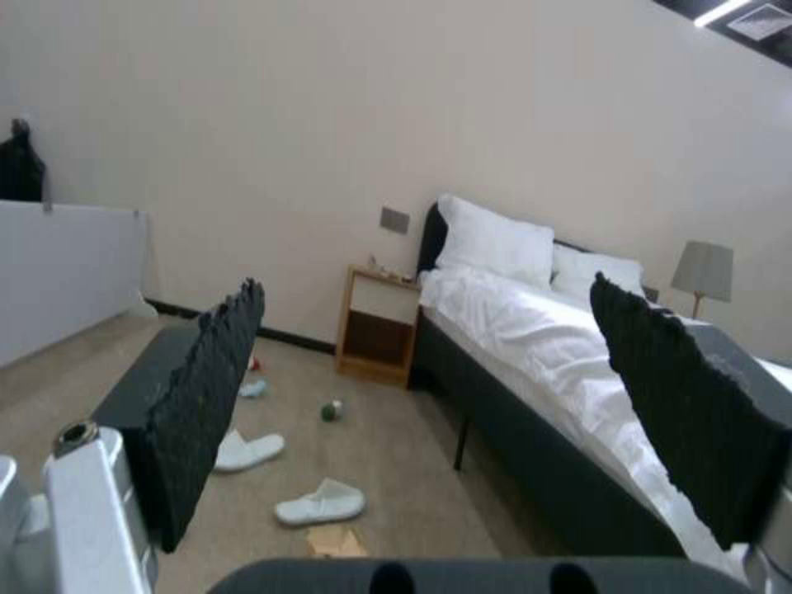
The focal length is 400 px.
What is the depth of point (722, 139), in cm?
280.1
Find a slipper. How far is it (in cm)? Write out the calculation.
Location: (337, 502)
Edges: (276, 506), (363, 495)
Apparent size = √((363 - 276)² + (506 - 495)²) = 88 px
True size ≈ 24.8 cm
Distance from the camera = focal length · true size / apparent size = 400 · 24.8 / 88 = 112.7 cm
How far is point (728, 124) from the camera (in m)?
2.791
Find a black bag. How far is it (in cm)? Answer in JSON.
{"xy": [23, 170], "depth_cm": 204.1}
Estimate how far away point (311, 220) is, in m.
2.397
